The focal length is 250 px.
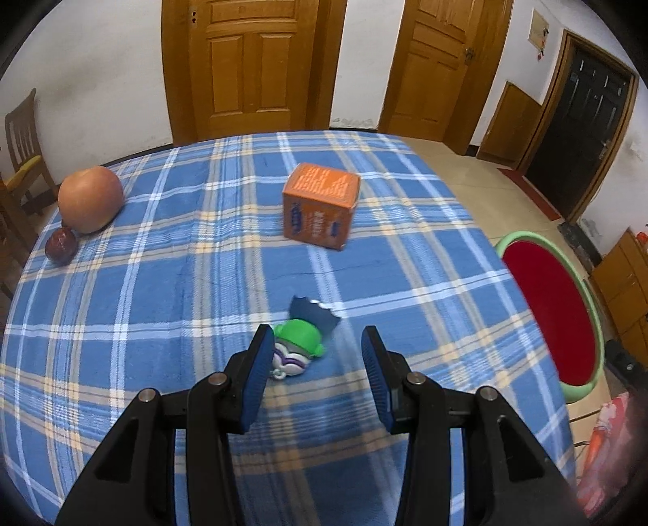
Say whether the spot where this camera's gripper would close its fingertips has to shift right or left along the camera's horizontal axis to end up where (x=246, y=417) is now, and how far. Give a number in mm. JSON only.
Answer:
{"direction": "left", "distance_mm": 23}

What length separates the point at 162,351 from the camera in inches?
4.93

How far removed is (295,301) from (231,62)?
1.665 metres

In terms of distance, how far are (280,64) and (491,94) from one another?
5.592 ft

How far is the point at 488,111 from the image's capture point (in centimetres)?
148.1

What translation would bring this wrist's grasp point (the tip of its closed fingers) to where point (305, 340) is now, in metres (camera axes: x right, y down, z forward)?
(-0.008, 0.003, -0.005)

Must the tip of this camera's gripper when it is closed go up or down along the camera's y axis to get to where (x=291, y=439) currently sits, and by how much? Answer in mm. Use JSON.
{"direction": "down", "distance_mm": 55}

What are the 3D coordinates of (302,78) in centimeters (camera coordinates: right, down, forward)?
(-11.9, -122.8, 127.1)

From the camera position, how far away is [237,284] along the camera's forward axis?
161 millimetres

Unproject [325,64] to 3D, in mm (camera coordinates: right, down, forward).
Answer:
(25, -1160, 1070)

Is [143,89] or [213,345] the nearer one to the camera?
[213,345]

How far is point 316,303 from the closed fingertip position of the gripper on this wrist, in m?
0.016

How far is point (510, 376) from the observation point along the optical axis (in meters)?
0.133

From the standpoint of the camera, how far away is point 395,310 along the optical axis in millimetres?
162

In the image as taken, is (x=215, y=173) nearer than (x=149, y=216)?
No

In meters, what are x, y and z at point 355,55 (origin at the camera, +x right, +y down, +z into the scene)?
(0.202, -1.233, 1.043)

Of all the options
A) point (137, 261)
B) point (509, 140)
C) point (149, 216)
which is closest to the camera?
point (137, 261)

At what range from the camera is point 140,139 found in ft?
3.481

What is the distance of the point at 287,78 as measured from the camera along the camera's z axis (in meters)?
1.251

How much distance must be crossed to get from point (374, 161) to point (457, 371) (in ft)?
0.816

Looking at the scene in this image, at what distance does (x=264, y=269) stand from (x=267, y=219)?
2.01 inches

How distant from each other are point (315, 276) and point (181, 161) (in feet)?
0.771

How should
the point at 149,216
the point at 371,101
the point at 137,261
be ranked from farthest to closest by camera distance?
the point at 371,101 → the point at 149,216 → the point at 137,261

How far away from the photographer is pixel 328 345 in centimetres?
14.3

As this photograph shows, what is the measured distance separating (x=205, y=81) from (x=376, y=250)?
1660mm

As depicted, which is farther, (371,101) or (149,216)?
(371,101)

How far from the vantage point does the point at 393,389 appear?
0.073m
